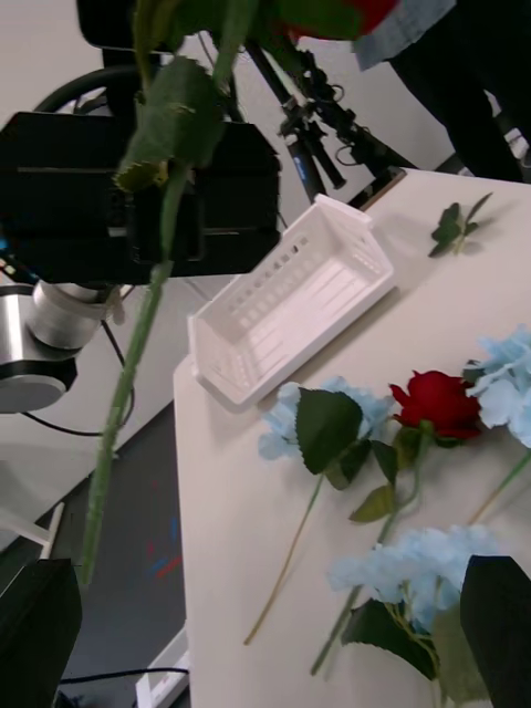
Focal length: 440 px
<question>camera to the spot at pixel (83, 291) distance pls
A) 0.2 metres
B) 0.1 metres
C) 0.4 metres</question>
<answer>C</answer>
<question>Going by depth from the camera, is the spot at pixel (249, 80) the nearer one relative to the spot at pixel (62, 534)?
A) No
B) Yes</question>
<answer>B</answer>
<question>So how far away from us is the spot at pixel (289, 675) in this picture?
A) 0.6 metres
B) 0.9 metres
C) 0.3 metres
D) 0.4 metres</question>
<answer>D</answer>
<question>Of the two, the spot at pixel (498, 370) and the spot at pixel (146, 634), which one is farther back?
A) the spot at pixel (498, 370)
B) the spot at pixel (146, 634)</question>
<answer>B</answer>
